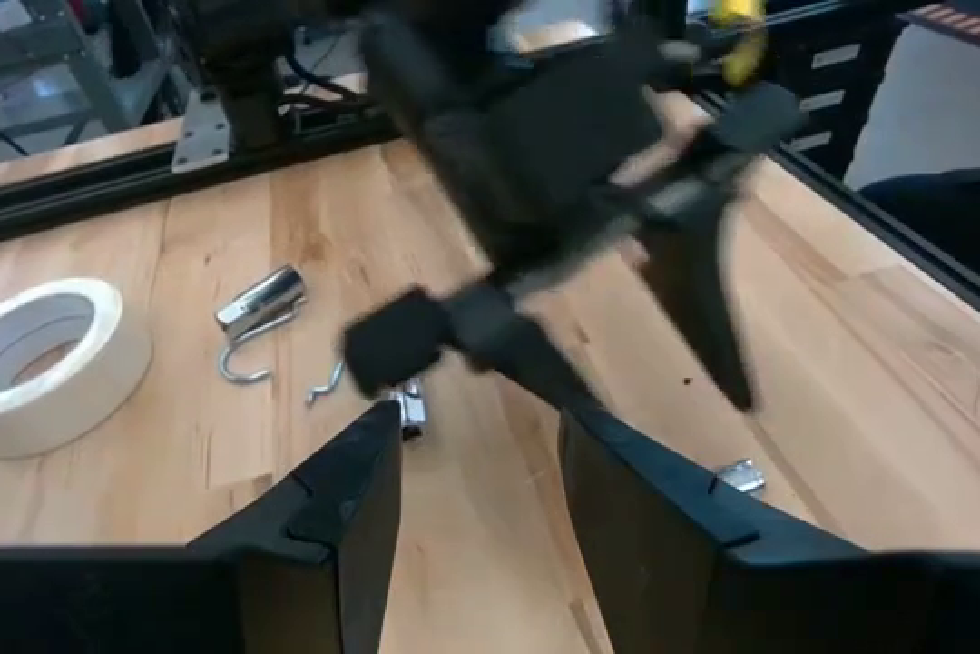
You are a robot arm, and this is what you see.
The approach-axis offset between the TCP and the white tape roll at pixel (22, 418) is eighteen centimetres.
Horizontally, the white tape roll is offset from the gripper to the left.
